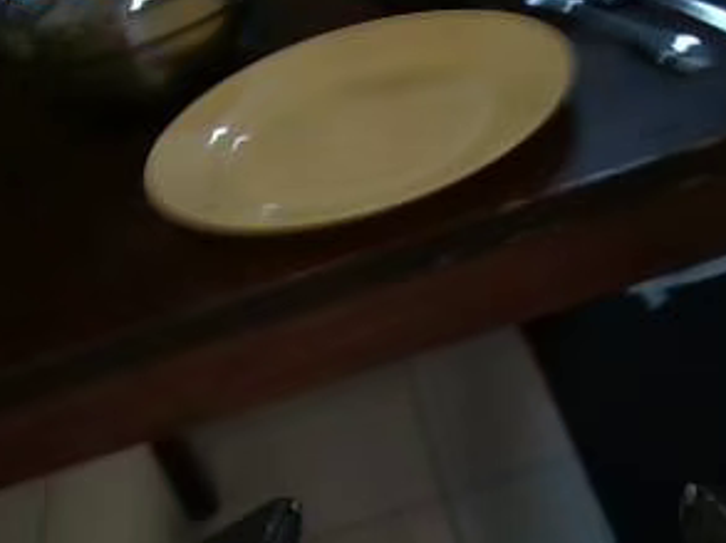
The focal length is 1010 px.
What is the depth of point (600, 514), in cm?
117.1
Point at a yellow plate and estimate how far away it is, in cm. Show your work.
Position in the image: (360, 117)
Endpoints: (148, 196), (568, 45)
Apparent span = √((568 − 148)² + (196 − 45)²) = 446 px
True span ≈ 20.5 cm
Depth = focal length × true span / apparent span = 1010 × 20.5 / 446 = 46.4 cm
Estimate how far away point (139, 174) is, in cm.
52.7
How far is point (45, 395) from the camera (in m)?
0.44
